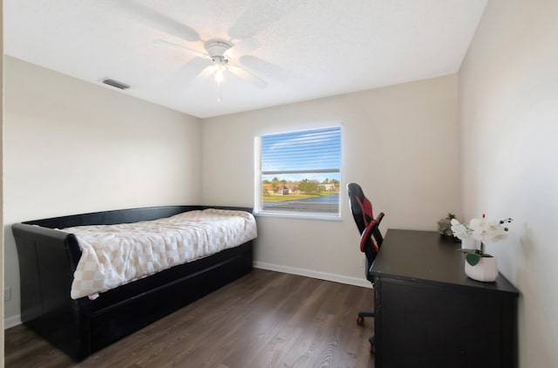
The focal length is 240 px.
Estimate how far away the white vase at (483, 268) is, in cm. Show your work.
Opposite edges: (464, 268), (497, 268)
Real size ≈ 16.0 cm
Apparent size = 497 - 464 = 33 px
Depth = focal length * real size / apparent size = 240 * 16.0 / 33 = 116.4 cm
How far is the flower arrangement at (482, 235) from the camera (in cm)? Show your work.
Opposite edges: (450, 222), (511, 222)
Real size ≈ 28.5 cm
Apparent size = 511 - 450 = 61 px
Depth = focal length * real size / apparent size = 240 * 28.5 / 61 = 112.1 cm
